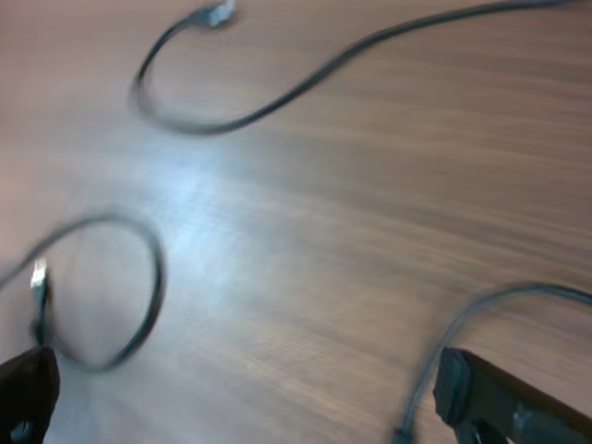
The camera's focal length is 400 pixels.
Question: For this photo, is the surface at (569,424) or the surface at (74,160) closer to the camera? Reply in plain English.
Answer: The surface at (569,424) is in front.

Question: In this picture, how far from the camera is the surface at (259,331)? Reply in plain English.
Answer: Close to 31.6 centimeters.

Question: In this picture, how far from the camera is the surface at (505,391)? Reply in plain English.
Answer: Roughly 7.8 centimeters from the viewpoint.

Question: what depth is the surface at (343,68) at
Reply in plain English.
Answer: Maybe 35.6 centimeters.

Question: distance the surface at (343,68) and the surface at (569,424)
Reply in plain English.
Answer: Somewhere around 33.4 centimeters.

